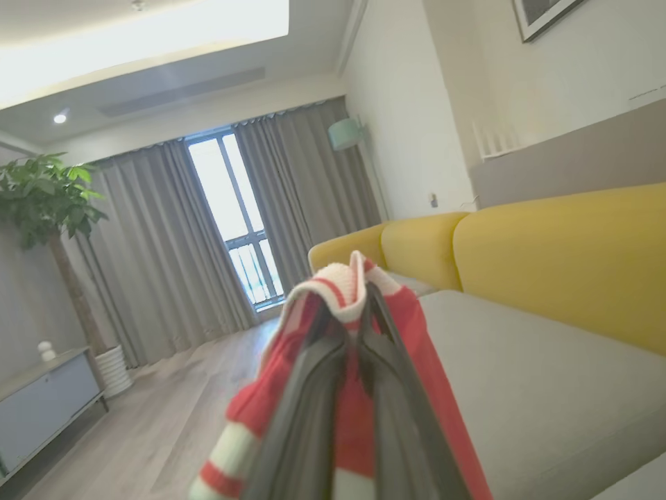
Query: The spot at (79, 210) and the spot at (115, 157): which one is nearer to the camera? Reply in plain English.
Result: the spot at (79, 210)
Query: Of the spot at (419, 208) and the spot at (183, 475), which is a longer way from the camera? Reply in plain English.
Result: Farther: the spot at (419, 208)
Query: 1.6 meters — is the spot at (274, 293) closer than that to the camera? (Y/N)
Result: N
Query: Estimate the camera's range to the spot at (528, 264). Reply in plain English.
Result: Estimated at 1.10 meters.
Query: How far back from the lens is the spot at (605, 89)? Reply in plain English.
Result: 1.22 meters.
